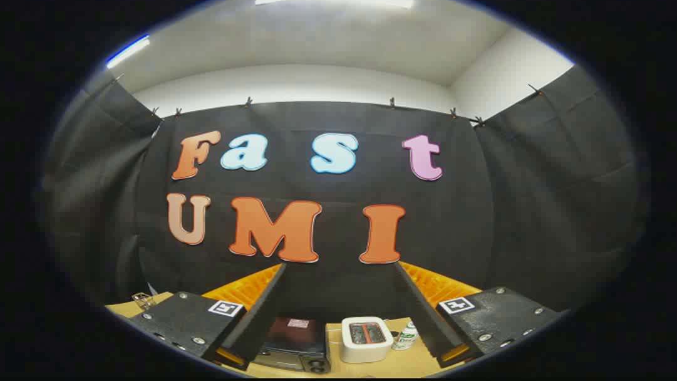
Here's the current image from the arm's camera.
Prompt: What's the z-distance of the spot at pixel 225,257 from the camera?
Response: It's roughly 64.0 cm from the lens.

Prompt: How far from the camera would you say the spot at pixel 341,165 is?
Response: The camera is 73.0 cm from the spot at pixel 341,165.

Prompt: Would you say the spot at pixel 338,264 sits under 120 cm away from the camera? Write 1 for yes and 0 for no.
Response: 1

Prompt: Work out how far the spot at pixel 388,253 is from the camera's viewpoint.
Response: Close to 66.9 cm.

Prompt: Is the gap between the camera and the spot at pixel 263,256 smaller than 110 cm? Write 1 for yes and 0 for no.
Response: 1

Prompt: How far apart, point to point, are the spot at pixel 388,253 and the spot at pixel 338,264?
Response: They're about 17.9 cm apart.

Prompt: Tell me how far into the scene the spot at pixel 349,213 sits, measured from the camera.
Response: It's 68.8 cm away.

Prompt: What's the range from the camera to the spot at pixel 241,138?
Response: 73.5 cm, roughly.

